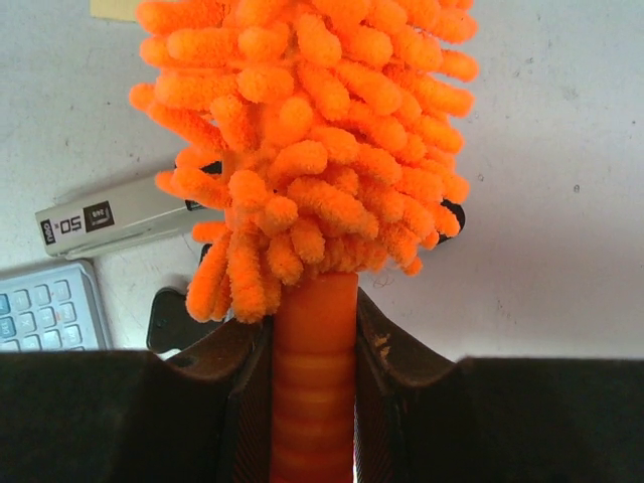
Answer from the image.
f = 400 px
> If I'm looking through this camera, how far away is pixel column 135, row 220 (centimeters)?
roughly 20.3 centimeters
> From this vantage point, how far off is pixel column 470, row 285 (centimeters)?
roughly 27.7 centimeters
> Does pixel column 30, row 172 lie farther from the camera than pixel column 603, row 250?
no
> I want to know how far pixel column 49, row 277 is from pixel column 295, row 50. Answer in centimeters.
roughly 20.6 centimeters
